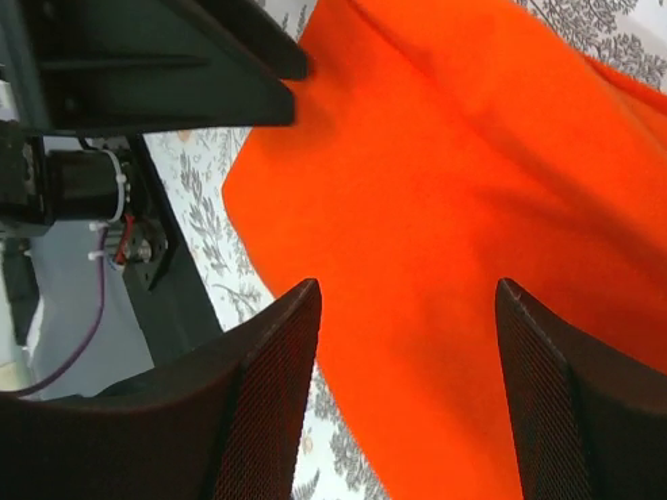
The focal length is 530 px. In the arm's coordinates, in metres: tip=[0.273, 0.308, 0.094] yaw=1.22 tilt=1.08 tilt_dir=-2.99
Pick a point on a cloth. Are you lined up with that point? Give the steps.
Cloth: at (433, 175)
Where the gripper would land if it went straight down: (519, 276)
Error right in the picture: about -0.037 m
Error up in the picture: about 0.040 m
Picture right, in the arm's axes = (cos(yaw), sin(yaw)) = (cos(1.22), sin(1.22)) = (0.344, 0.939)
Picture up, in the arm's axes = (-sin(yaw), cos(yaw)) = (-0.939, 0.344)
Move = error right * picture right + error up * picture up = -0.037 * (0.344, 0.939) + 0.040 * (-0.939, 0.344) = (-0.050, -0.021) m
Goal = tip + move = (0.273, 0.308) + (-0.050, -0.021) = (0.223, 0.287) m
Length of the move = sqrt((-0.050)^2 + (-0.021)^2) = 0.054 m
Lined up (within 0.02 m)? 0.054 >= 0.02, so no
